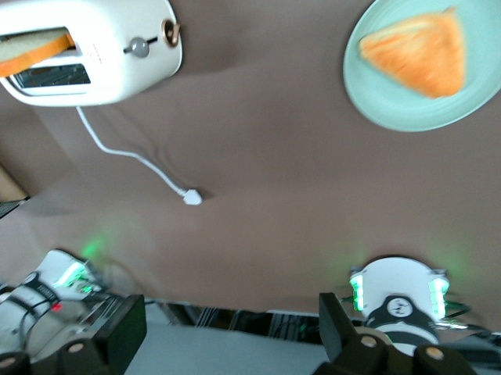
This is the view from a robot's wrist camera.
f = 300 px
| in-hand camera vertical offset from the gripper axis to the toaster at (90, 50) | Up: 19.0cm. |
| the toaster at (90, 50) left/right of gripper | Left. |
